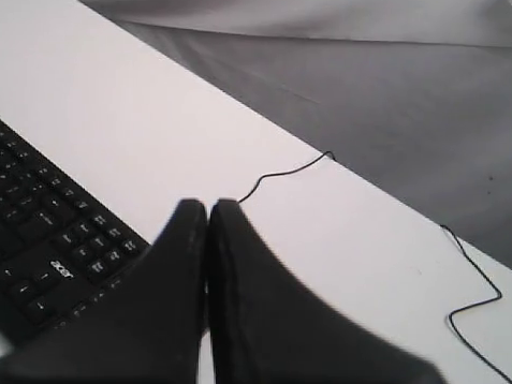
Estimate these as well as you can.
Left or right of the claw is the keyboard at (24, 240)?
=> Left.
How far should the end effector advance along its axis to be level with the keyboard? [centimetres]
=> Roughly 27.1 centimetres.
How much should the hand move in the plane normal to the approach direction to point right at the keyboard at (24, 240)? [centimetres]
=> Left: 14.3 centimetres and down: 17.2 centimetres.
